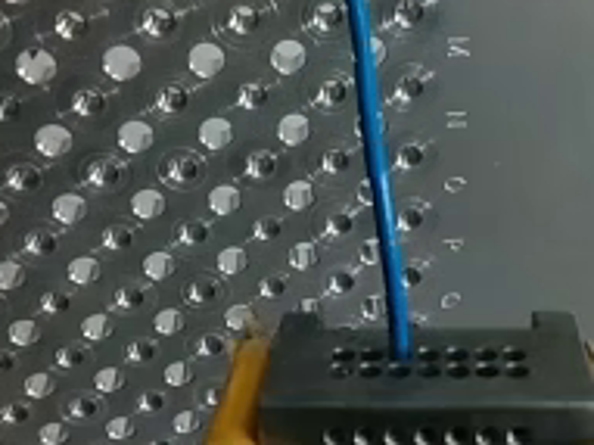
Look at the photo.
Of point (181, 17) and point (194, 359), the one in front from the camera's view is point (181, 17).
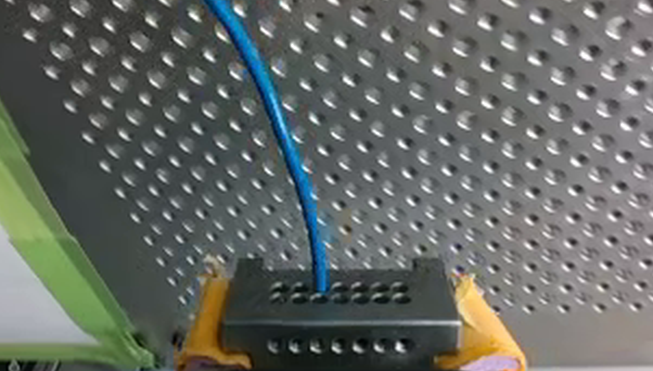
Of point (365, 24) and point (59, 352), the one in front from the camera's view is point (365, 24).
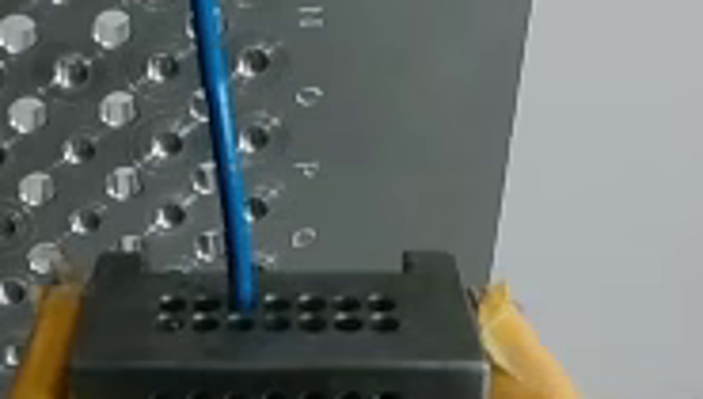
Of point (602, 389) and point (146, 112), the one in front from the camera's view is point (146, 112).
